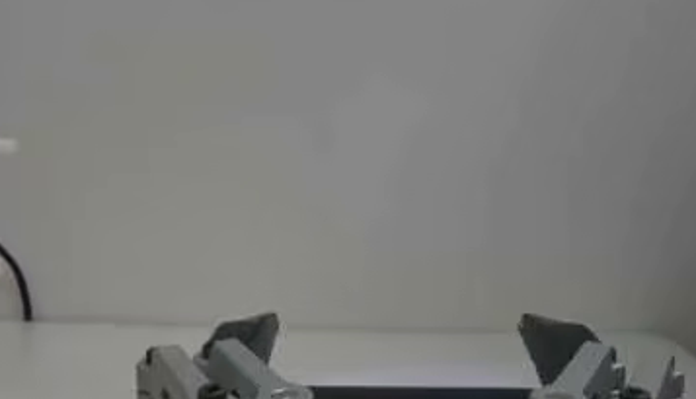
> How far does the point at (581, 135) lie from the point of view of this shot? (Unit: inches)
Measured from the camera, the point at (581, 135) is 23.7 inches away.
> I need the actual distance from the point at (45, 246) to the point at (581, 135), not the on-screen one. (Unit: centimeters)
Measured in 3D, the distance from the point at (45, 246) to the point at (581, 135) is 53.5 centimeters.
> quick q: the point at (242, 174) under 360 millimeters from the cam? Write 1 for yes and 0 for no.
0
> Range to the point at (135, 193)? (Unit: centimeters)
Looking through the camera, the point at (135, 193) is about 63.2 centimeters away.
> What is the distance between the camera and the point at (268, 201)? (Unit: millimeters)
Seen from the camera, the point at (268, 201) lies at a depth of 626 millimeters.
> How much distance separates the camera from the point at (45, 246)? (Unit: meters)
The point at (45, 246) sits 0.642 meters from the camera.
